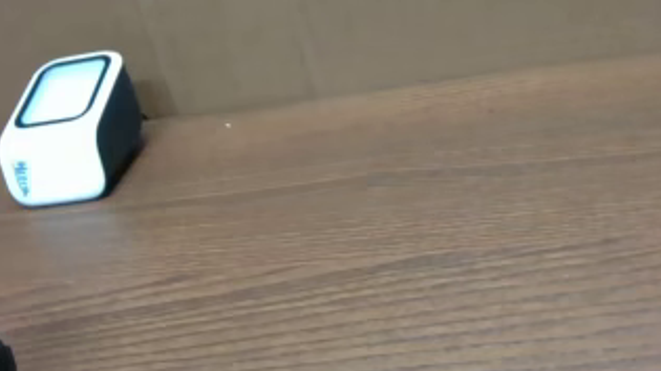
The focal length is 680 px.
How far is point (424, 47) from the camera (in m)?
0.62
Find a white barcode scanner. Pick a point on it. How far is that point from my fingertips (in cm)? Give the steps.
Where the fingertips would meet: pixel (359, 368), depth ≈ 9.5 cm
White barcode scanner: pixel (70, 141), depth ≈ 54.3 cm
Ahead = object depth − fingertip depth = 54.3 − 9.5 = 44.8 cm
Right of the fingertips ≈ -23.2 cm
Down from the fingertips ≈ -1.7 cm
Straight-line distance = √(ahead² + right² + down²) = √(44.8² + (-23.2)² + (-1.7)²) = 50.5 cm
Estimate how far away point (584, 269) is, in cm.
37.0
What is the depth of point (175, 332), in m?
0.39
